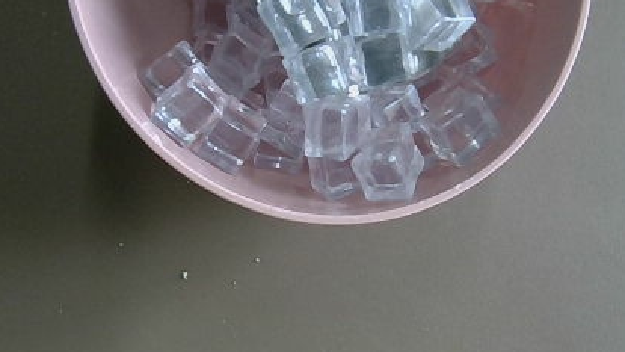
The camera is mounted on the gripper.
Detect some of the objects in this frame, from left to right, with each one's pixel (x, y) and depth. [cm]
- clear plastic ice cube: [166, 68]; 29.8 cm
- clear plastic ice cube: [193, 103]; 28.4 cm
- clear plastic ice cube: [233, 138]; 29.6 cm
- clear plastic ice cube: [331, 67]; 27.6 cm
- clear plastic ice cube: [334, 179]; 29.5 cm
- clear plastic ice cube: [335, 127]; 28.4 cm
- clear plastic ice cube: [388, 166]; 27.4 cm
- clear plastic ice cube: [396, 103]; 28.7 cm
- clear plastic ice cube: [461, 123]; 28.5 cm

